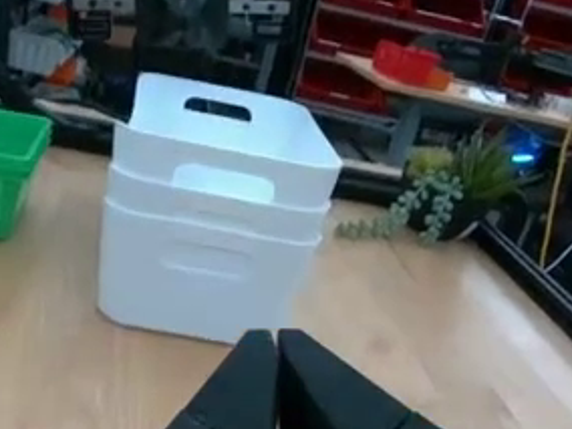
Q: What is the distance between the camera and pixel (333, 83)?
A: 428 cm
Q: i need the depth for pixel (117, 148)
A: 36 cm
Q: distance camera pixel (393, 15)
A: 403 cm
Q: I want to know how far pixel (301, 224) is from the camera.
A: 38 cm
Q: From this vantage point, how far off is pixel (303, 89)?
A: 427 cm
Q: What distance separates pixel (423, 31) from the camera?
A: 404 cm
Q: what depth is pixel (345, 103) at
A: 433 cm
